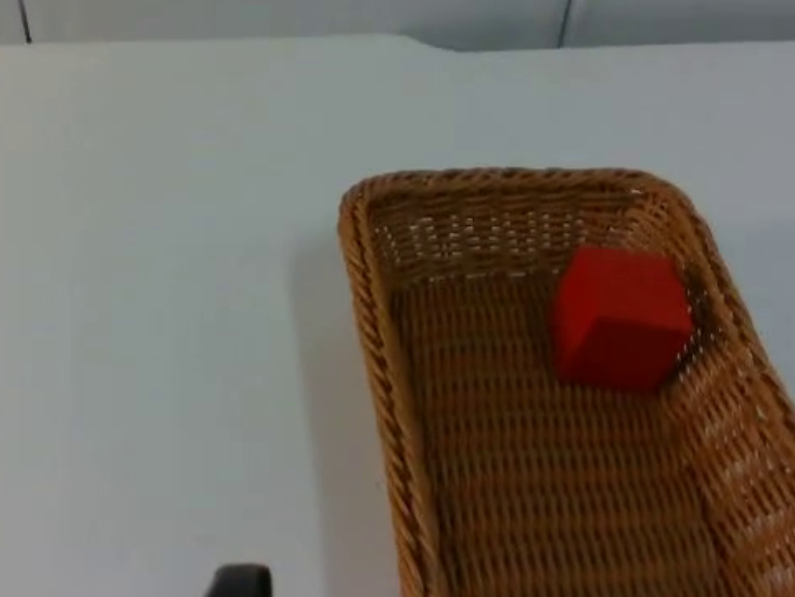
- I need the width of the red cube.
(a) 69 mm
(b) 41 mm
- a
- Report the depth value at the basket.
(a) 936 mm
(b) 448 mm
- b
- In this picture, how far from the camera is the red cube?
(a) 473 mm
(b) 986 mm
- a
